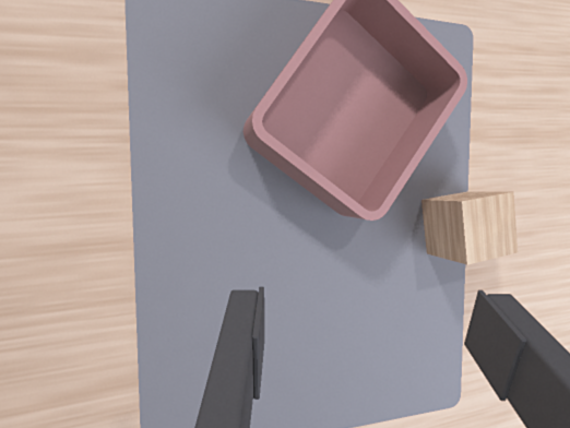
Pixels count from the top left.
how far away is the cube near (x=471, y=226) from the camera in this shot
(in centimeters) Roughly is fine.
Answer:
About 27 cm.
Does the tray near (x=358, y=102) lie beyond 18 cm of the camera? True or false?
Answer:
True.
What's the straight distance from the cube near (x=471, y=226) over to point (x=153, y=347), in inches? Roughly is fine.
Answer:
About 10 in.
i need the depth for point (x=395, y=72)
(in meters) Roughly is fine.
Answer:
About 0.30 m.
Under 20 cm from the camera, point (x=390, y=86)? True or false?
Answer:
False.
